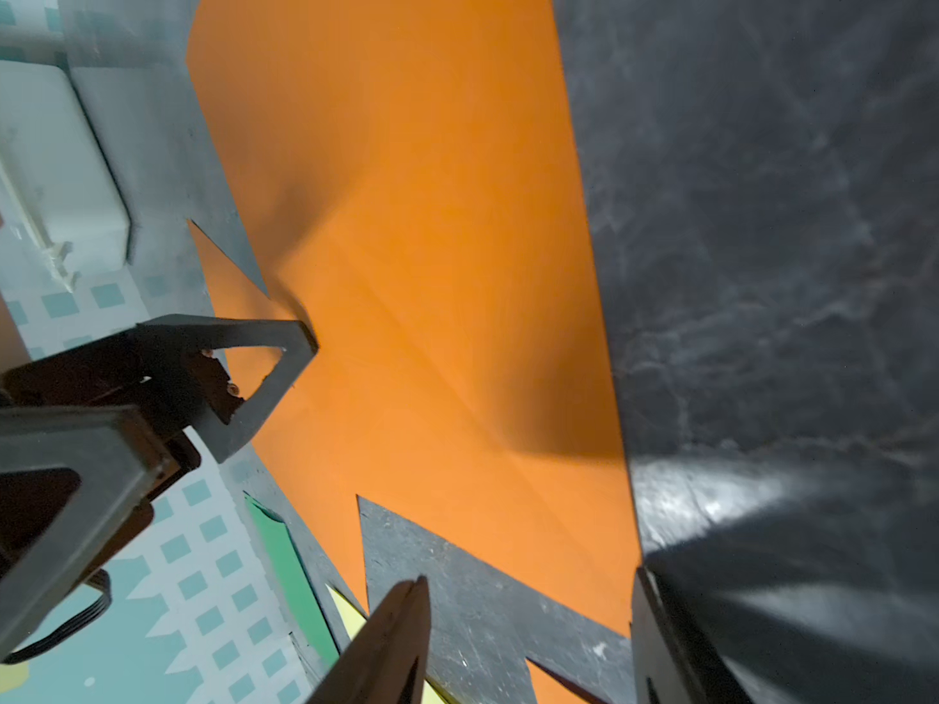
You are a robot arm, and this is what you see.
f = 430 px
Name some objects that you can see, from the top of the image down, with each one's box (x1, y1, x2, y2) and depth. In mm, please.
- orange paper sheet: [187, 0, 639, 634], 107 mm
- green paper: [246, 496, 339, 669], 477 mm

